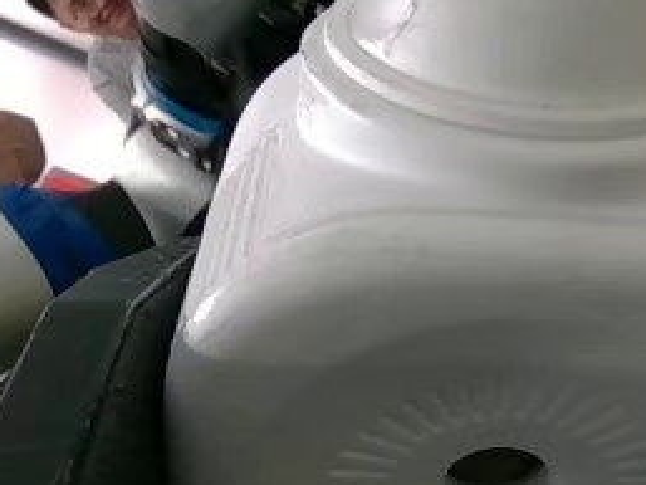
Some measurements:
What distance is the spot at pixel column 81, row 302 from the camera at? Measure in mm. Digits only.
84
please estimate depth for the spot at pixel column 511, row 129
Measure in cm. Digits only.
7.1
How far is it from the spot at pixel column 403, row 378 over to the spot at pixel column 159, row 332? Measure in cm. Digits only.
2.1
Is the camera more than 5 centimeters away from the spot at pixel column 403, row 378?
Yes
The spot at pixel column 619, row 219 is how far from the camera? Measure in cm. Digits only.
7.1
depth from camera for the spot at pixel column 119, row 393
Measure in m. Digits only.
0.073
